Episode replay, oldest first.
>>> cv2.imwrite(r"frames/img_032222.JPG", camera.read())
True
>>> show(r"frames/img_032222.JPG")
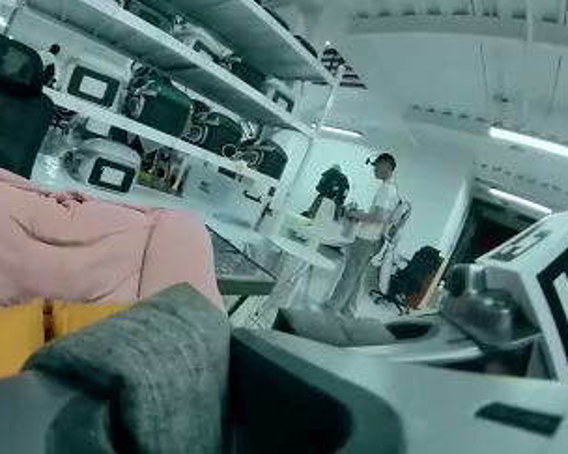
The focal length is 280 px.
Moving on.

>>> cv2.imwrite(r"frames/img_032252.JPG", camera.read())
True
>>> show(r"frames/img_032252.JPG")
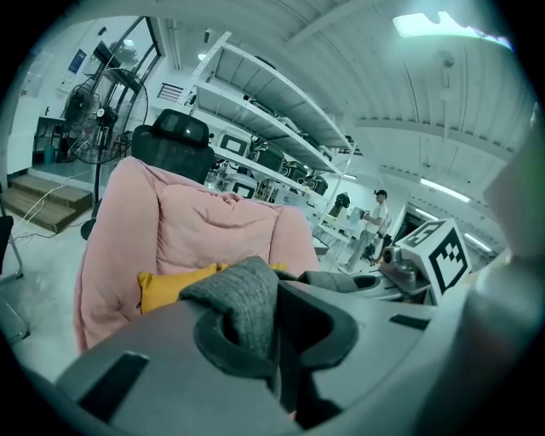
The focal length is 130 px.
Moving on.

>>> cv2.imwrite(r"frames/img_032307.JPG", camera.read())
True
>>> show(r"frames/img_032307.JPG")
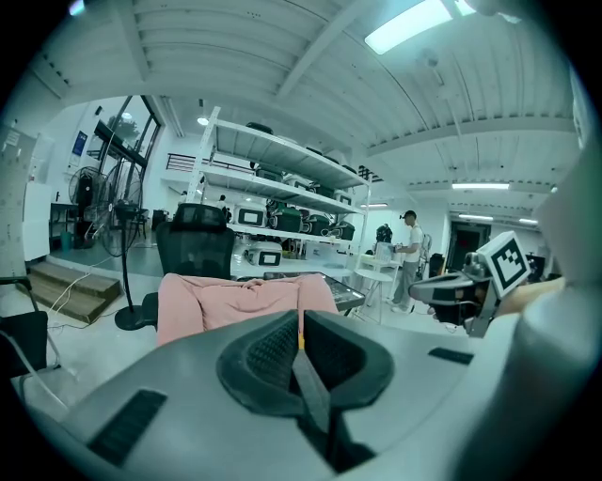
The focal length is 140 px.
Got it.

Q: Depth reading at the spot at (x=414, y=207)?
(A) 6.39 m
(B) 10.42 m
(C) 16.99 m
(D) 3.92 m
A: D
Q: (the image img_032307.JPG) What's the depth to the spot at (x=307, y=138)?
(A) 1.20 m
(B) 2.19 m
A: B
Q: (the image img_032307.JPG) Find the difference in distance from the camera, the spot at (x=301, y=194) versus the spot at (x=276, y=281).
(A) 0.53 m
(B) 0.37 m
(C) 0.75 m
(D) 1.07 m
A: C
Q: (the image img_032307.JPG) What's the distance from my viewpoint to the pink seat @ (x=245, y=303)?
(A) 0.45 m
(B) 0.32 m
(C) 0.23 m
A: A
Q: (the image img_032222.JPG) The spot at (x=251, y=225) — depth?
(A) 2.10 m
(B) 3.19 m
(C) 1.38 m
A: A
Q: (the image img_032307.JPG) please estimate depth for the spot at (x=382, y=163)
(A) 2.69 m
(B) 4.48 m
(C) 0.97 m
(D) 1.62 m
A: A
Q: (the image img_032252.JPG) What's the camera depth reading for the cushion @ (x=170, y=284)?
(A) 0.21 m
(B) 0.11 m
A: A
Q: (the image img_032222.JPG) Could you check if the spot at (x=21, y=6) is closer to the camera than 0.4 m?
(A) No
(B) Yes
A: A
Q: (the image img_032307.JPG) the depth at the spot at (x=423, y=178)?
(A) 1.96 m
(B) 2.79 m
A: B
